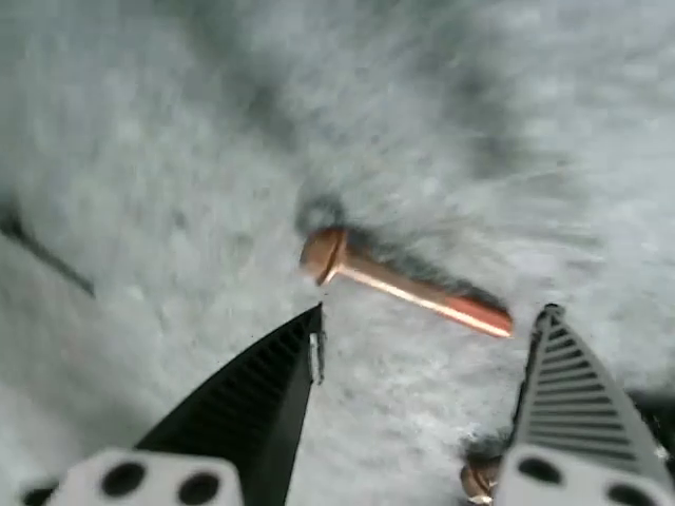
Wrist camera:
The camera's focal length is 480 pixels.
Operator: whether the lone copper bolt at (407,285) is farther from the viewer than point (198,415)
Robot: yep
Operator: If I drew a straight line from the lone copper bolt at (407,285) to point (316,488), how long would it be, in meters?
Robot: 0.13
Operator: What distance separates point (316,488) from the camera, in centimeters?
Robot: 25
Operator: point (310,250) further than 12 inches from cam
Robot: nope
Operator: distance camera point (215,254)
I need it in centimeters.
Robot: 18
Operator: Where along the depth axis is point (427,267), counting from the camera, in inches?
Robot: 7
